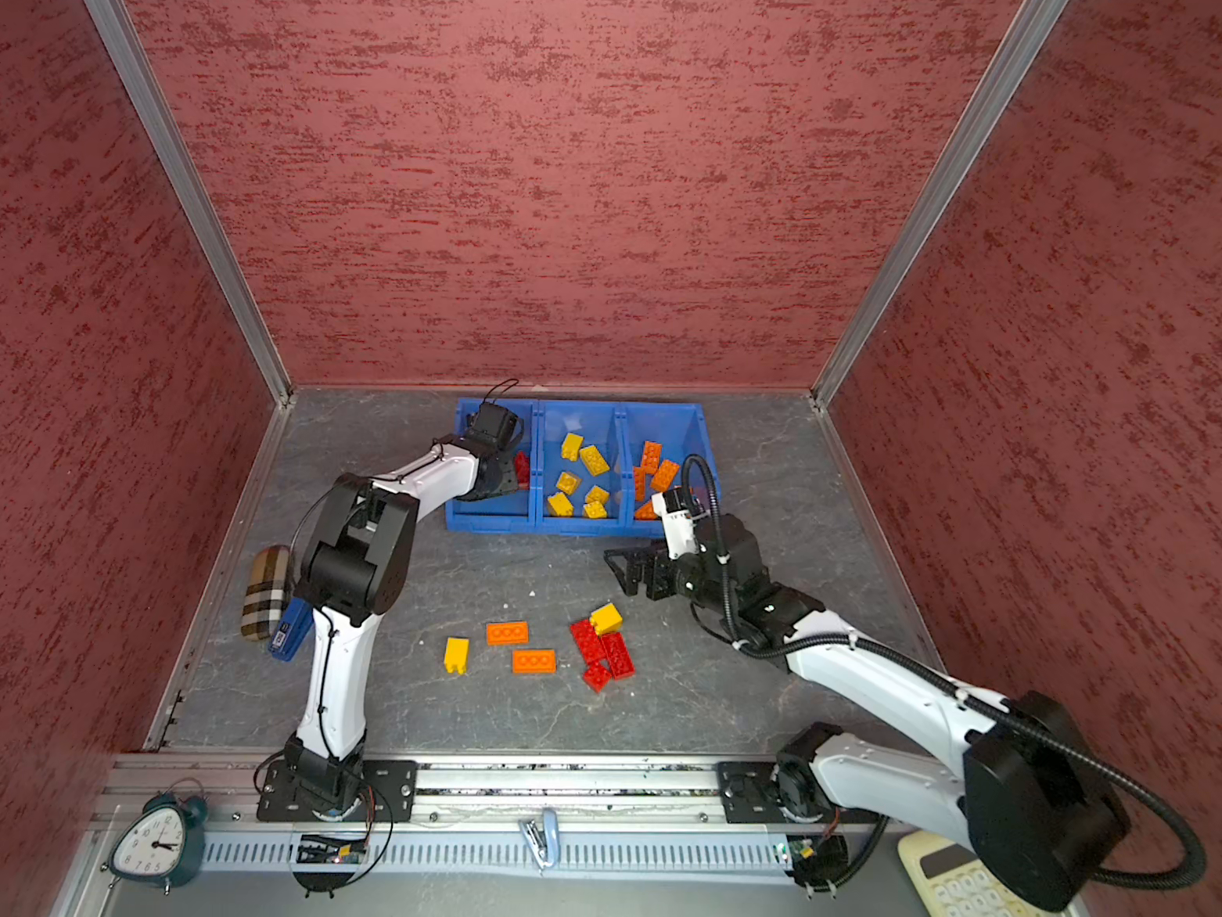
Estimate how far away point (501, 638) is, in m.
0.893
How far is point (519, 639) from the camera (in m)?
0.892
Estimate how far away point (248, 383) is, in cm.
115.5
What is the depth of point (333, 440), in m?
1.161
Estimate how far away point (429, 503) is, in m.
0.645
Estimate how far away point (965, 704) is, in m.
0.460
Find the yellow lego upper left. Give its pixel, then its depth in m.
(562, 508), 1.006 m
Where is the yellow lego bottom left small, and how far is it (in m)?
(457, 652), 0.859 m
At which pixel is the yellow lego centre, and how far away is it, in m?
(606, 619), 0.892 m
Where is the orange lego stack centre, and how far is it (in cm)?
(522, 661), 86.8 cm
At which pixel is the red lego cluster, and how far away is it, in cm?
(605, 656), 86.4 cm
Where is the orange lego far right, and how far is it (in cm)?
(652, 450), 112.0 cm
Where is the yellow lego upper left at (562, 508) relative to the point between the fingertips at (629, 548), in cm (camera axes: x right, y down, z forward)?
-9.1, -4.3, 15.4
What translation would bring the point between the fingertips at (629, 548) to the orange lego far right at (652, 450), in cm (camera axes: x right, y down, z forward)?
9.4, -14.4, 26.7
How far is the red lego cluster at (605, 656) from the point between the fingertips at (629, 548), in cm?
17.1
